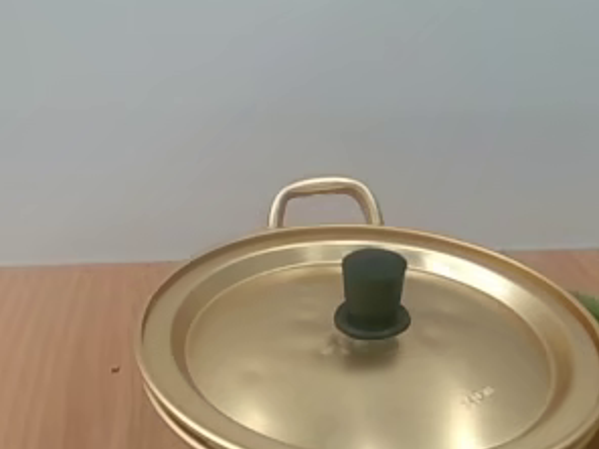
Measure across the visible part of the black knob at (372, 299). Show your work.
True span ≈ 3.6 cm
Endpoints: (372, 247), (372, 344)
Span in the image = 344 − 247 = 97 px
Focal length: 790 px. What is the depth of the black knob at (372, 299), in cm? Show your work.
Depth = focal length × true span ÷ span in the image = 790 × 3.6 ÷ 97 = 29.3 cm
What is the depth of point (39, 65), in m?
0.424
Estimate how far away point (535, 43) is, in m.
0.437
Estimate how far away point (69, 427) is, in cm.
35.7
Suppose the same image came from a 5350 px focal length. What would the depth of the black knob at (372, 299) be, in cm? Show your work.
Depth = focal length × true span ÷ span in the image = 5350 × 3.6 ÷ 97 = 198.6 cm
